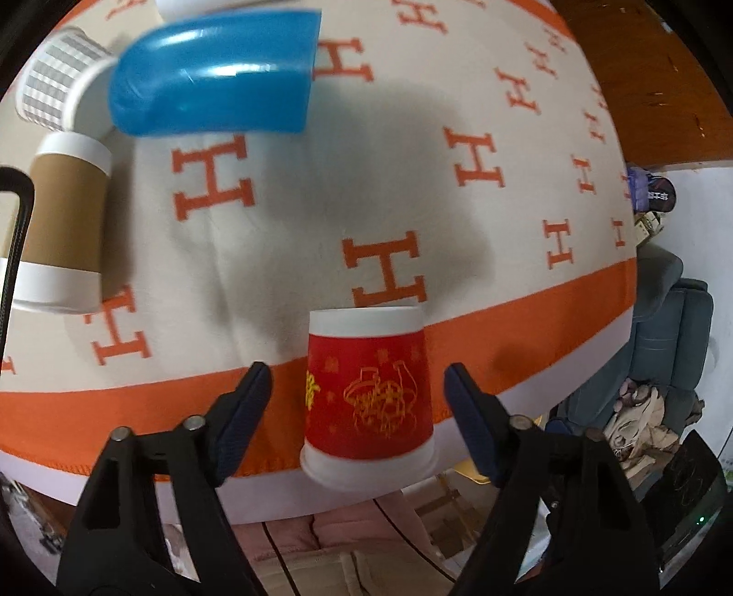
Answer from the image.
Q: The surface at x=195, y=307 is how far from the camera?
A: 13.5cm.
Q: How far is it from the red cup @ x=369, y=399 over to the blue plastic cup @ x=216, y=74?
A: 15.3cm.
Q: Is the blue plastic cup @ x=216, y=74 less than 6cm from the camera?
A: No.
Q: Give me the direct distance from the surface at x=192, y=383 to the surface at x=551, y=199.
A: 31.1cm.
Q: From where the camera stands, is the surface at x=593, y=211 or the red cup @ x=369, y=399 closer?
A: The red cup @ x=369, y=399.
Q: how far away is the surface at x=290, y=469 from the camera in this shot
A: 15.8cm.
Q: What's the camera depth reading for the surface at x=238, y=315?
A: 14.3cm.
